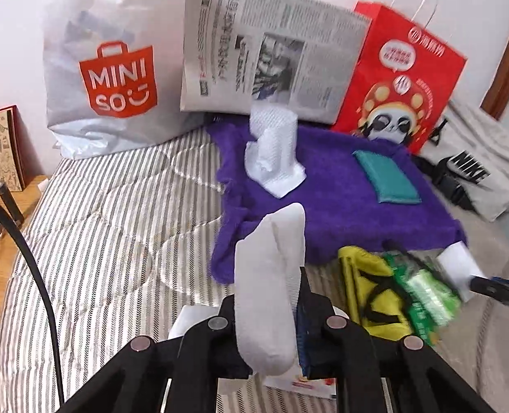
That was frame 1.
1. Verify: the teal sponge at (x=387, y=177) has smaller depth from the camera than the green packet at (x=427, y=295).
no
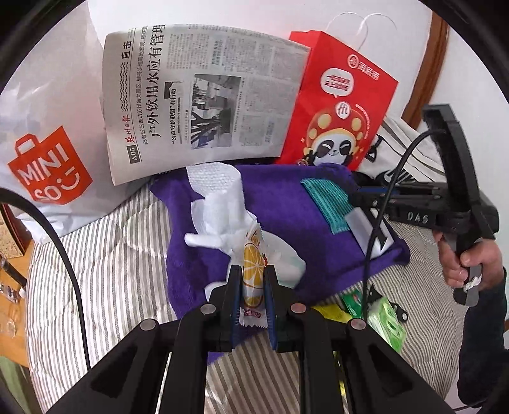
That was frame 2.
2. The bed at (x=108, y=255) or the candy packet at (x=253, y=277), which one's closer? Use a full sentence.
Comparing the candy packet at (x=253, y=277) with the bed at (x=108, y=255), the nearer to the camera is the candy packet.
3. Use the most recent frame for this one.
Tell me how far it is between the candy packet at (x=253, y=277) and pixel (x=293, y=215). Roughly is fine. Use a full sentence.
The straight-line distance between the candy packet at (x=253, y=277) and pixel (x=293, y=215) is 8 inches.
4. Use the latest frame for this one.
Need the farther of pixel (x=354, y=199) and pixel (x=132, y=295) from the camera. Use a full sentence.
Ranking pixel (x=354, y=199) and pixel (x=132, y=295) by depth, the farther comes out as pixel (x=354, y=199).
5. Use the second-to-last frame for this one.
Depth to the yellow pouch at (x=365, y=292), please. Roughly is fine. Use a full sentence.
Looking through the camera, the yellow pouch at (x=365, y=292) is about 8 inches away.
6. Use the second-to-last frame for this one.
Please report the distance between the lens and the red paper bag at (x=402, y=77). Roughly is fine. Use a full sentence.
Along the camera's viewing axis, the red paper bag at (x=402, y=77) is 13 inches out.
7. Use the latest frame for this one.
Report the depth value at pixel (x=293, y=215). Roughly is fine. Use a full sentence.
The camera sees pixel (x=293, y=215) at a depth of 11 inches.
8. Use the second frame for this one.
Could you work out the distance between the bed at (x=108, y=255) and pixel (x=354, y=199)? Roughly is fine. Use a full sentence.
Taking depth into account, the bed at (x=108, y=255) and pixel (x=354, y=199) are 12 inches apart.
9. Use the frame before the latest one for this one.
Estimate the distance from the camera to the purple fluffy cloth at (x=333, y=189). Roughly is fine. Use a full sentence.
The purple fluffy cloth at (x=333, y=189) lies at roughly 13 inches from the camera.
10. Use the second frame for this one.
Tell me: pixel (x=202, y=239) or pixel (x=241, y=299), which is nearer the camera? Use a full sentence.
Comparing pixel (x=202, y=239) with pixel (x=241, y=299), the nearer to the camera is pixel (x=241, y=299).
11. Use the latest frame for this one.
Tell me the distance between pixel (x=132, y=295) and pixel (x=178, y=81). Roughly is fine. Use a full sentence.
Pixel (x=178, y=81) lies at a distance from pixel (x=132, y=295) of about 10 inches.
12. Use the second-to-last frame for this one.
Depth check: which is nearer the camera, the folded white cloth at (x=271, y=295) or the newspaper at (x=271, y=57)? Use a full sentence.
Between the folded white cloth at (x=271, y=295) and the newspaper at (x=271, y=57), the one that comes first in depth is the folded white cloth.
